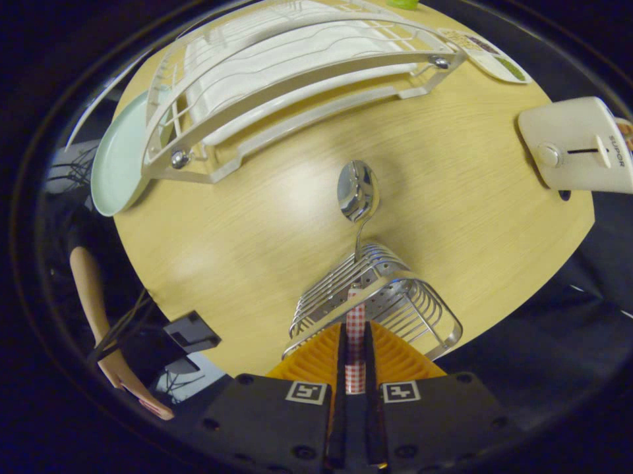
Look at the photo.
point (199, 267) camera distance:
20.7 centimetres
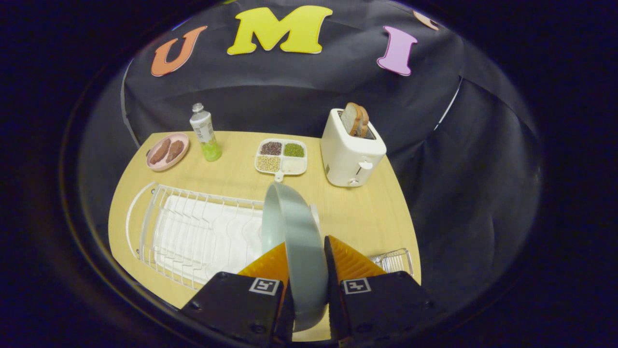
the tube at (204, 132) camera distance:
34.2 centimetres
